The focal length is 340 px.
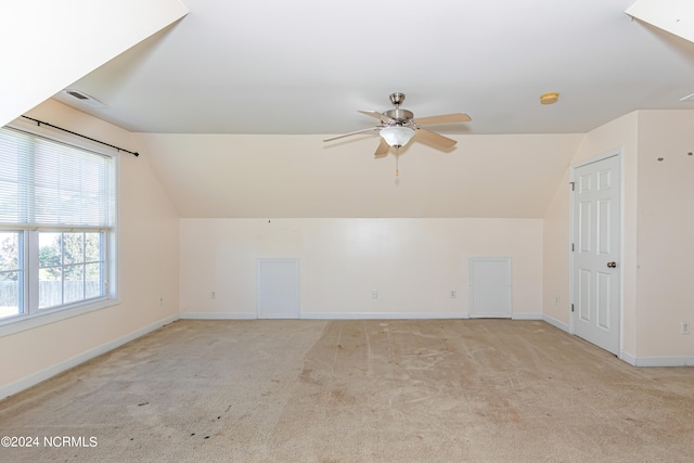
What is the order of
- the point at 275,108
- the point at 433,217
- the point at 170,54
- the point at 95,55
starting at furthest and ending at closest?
1. the point at 433,217
2. the point at 275,108
3. the point at 170,54
4. the point at 95,55

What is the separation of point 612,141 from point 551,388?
99.4 inches

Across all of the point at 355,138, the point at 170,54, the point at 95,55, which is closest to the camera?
the point at 95,55

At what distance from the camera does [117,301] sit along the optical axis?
3.66 metres

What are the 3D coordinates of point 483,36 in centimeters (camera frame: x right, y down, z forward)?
(77, -111, 192)

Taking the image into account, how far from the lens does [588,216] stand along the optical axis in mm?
3801

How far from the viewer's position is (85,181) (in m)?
3.34

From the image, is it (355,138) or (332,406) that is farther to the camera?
(355,138)

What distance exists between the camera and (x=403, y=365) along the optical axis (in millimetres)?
3152

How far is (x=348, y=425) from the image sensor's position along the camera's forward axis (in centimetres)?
218

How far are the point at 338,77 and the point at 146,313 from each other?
3.65 meters

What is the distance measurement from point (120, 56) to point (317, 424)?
267cm

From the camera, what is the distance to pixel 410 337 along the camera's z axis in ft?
13.2

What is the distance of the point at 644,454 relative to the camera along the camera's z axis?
74.7 inches

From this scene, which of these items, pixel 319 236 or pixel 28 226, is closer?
pixel 28 226

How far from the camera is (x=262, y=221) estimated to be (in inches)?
196

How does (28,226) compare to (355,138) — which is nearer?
(28,226)

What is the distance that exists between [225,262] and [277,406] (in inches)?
117

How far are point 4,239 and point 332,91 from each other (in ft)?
9.12

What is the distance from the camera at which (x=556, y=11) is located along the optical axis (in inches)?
67.2

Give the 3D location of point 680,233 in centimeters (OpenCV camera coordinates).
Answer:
(308, 2, 312)

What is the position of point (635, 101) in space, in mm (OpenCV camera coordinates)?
(2468, -1111, 2891)

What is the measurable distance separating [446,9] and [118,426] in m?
3.11
